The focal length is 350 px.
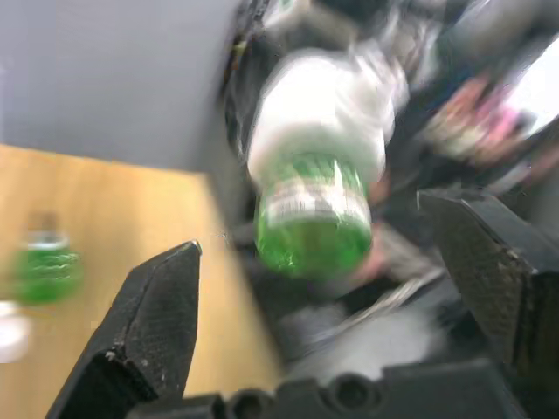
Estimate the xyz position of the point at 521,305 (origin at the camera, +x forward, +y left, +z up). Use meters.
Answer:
(0.063, -0.045, -0.018)

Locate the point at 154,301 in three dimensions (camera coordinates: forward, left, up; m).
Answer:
(0.074, 0.028, -0.021)

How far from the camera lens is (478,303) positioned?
0.076 m

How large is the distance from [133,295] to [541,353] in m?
0.079

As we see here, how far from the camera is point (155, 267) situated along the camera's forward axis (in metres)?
0.083

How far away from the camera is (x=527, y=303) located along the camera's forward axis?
0.061 m

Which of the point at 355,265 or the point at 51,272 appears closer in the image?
the point at 355,265

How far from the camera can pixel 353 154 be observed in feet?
0.390

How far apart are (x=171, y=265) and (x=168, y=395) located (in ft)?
0.102

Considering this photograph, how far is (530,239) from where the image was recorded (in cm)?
6.7

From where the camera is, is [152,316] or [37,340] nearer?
[152,316]

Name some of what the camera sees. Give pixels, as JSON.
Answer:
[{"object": "bottle", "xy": [314, 218]}]

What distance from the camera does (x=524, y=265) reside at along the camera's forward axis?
62mm

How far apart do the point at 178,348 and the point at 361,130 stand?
89mm

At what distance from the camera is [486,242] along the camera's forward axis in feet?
0.237

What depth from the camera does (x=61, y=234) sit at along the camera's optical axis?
0.306 meters

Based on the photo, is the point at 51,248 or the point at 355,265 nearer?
the point at 355,265

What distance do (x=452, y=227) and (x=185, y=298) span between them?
7.1 centimetres
